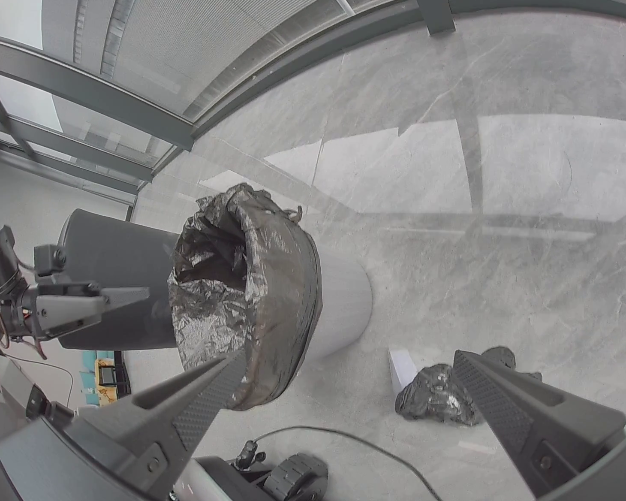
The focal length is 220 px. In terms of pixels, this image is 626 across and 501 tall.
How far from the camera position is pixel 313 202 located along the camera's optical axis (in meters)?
0.486

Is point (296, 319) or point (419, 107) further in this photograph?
point (419, 107)

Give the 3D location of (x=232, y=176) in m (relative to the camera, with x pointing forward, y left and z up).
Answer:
(0.777, 0.299, 0.264)

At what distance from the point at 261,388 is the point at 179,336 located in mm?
187

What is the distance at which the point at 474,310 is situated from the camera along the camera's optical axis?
0.252 m

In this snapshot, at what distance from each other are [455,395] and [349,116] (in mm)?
556

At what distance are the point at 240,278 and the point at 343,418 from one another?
315mm

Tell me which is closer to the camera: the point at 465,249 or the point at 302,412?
the point at 465,249

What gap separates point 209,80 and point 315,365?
1.235m

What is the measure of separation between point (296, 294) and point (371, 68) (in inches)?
22.79

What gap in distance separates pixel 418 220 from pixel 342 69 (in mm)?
509

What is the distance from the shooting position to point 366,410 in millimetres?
326

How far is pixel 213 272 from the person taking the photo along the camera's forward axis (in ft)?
1.018

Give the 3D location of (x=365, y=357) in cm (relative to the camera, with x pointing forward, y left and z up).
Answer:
(34.7, -8.6, -18.3)

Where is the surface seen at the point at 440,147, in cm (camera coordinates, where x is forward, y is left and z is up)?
(31.3, -21.2, 17.5)

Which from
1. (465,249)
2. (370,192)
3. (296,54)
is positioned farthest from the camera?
(296,54)

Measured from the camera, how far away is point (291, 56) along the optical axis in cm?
64.5

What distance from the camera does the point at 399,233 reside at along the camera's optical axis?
34.6 cm

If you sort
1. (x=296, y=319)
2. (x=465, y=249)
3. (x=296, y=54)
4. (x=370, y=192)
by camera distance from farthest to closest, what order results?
(x=296, y=54) > (x=370, y=192) > (x=465, y=249) > (x=296, y=319)

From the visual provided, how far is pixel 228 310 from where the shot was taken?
0.296 m

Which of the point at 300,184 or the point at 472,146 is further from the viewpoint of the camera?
the point at 300,184

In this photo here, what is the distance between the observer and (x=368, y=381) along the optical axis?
335mm

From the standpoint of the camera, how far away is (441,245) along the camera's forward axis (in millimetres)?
297
